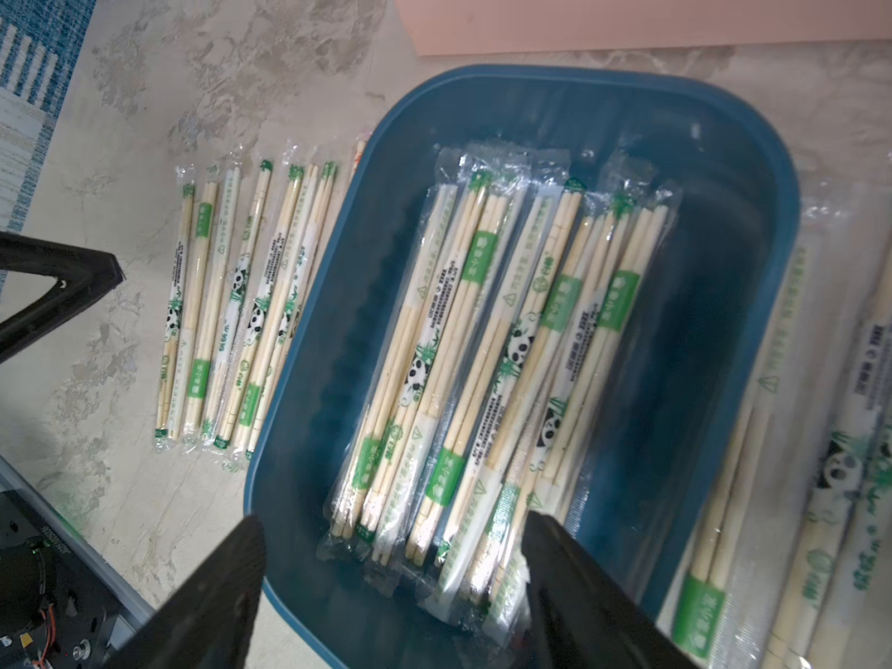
(1) To get my fingers lined up with the paired disposable chopsticks near [494, 347], which way and how far do I move sideways? No need to be exact.
Solution: right by 51 mm
(2) how far till the fingertips are even with the paired disposable chopsticks near [494, 347]
No need to be exact.
Solution: 115 mm
